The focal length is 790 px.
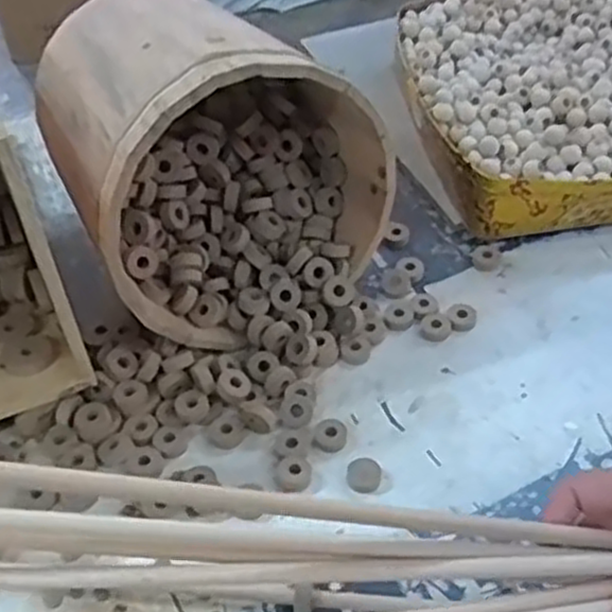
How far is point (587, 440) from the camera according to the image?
0.58m

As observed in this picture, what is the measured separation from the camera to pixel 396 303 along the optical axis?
26.91 inches

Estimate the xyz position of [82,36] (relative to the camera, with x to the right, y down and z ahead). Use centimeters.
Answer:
(-17.4, -20.8, 65.6)

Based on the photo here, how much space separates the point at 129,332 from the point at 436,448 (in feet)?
0.88

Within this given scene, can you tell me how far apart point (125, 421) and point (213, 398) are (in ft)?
0.23

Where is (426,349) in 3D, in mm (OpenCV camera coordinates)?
(102, 38, 654)

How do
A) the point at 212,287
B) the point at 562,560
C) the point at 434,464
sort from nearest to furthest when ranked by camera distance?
the point at 562,560
the point at 434,464
the point at 212,287

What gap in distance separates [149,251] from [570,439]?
1.165ft

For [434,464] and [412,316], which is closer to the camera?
[434,464]

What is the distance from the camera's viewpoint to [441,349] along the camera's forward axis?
0.65m

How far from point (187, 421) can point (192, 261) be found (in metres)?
0.13

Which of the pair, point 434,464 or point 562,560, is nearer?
point 562,560

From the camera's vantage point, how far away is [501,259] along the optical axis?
719 mm

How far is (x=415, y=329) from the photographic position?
665 millimetres

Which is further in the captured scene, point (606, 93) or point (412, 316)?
point (606, 93)

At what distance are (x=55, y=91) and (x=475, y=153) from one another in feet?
1.18

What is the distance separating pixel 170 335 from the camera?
2.011 feet

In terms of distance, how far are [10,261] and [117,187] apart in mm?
157

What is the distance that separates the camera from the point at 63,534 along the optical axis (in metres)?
0.37

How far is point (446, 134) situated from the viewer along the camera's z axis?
2.509 ft

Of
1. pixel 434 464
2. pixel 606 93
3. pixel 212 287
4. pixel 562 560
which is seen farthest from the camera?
pixel 606 93

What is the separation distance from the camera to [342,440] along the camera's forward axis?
58.6 centimetres

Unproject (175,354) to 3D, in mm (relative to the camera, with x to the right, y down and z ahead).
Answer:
(-102, 40, 628)
